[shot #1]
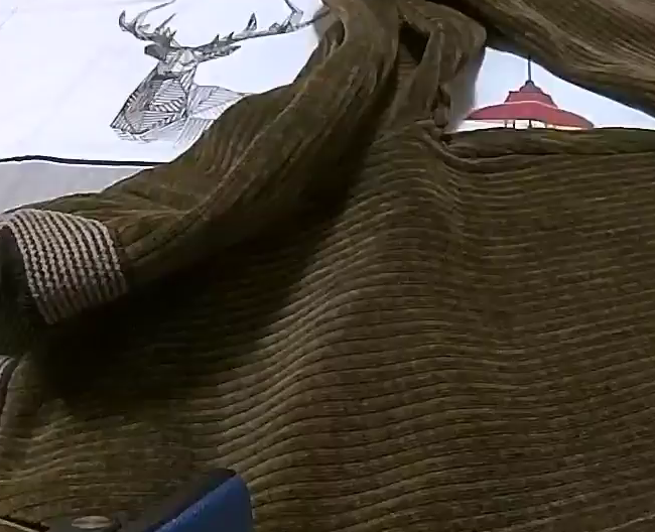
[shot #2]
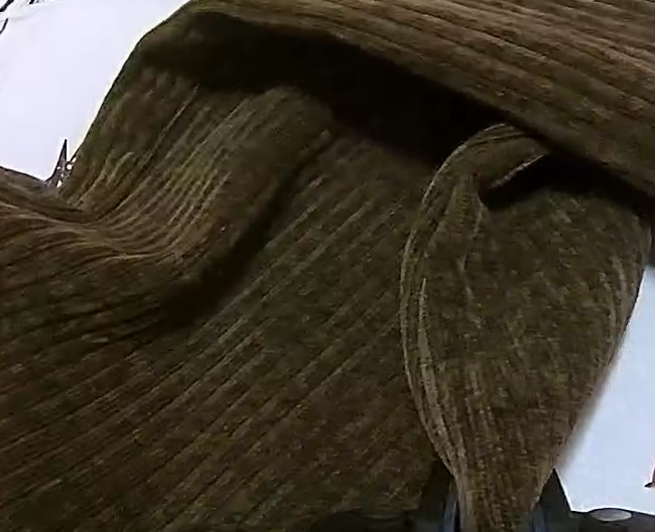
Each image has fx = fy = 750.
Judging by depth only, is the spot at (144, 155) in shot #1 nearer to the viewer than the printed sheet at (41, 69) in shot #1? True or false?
True

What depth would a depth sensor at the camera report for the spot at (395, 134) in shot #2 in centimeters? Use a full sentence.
The picture puts the spot at (395, 134) in shot #2 at a depth of 19.7 centimeters.

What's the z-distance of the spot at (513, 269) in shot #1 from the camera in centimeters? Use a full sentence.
As far as I can tell, the spot at (513, 269) in shot #1 is 34.0 centimeters from the camera.

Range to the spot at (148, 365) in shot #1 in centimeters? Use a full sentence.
The depth at the spot at (148, 365) in shot #1 is 31.3 centimeters.

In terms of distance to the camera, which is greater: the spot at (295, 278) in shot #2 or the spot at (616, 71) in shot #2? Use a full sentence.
Of the spot at (295, 278) in shot #2 and the spot at (616, 71) in shot #2, the more remote from the camera is the spot at (295, 278) in shot #2.

